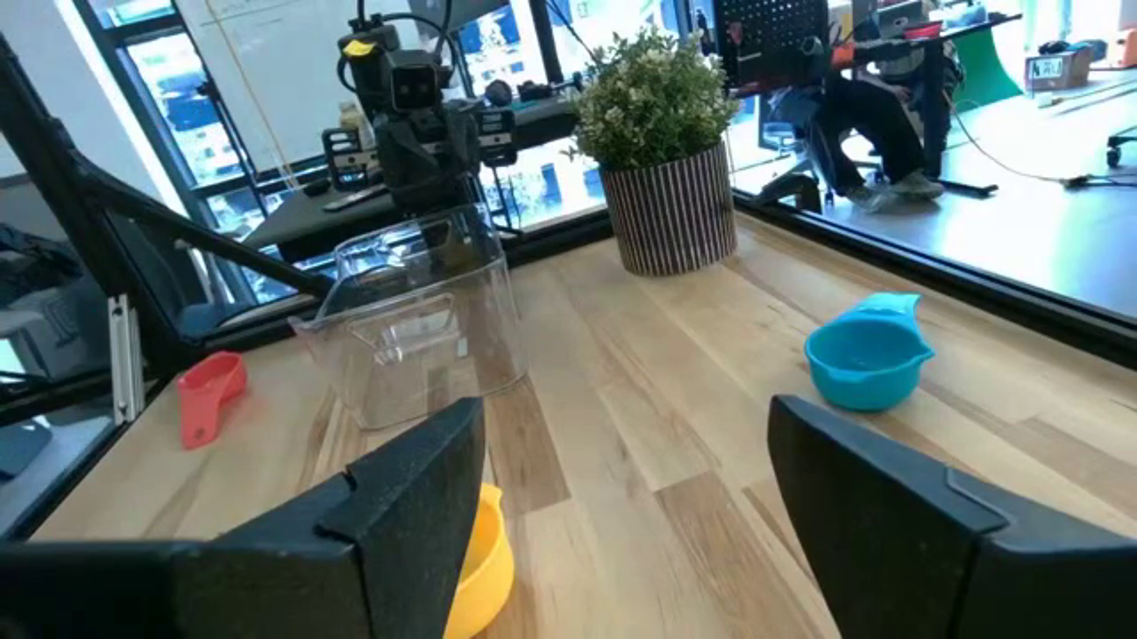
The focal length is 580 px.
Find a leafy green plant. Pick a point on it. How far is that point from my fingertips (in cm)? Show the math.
Where the fingertips would meet: pixel (635, 419), depth ~ 10.9 cm
Leafy green plant: pixel (658, 112), depth ~ 52.4 cm
Forward = object depth - fingertip depth = 52.4 - 10.9 = 41.5 cm
Right of the fingertips ~ 6.1 cm
Down from the fingertips ~ -20.9 cm
Distance = sqrt(forward**2 + right**2 + down**2) = sqrt(41.5**2 + 6.1**2 + (-20.9)**2) = 46.9 cm
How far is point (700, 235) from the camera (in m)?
0.584
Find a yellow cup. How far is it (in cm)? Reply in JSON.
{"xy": [487, 567], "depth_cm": 26.5}
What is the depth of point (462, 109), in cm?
56.1
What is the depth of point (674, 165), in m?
0.546
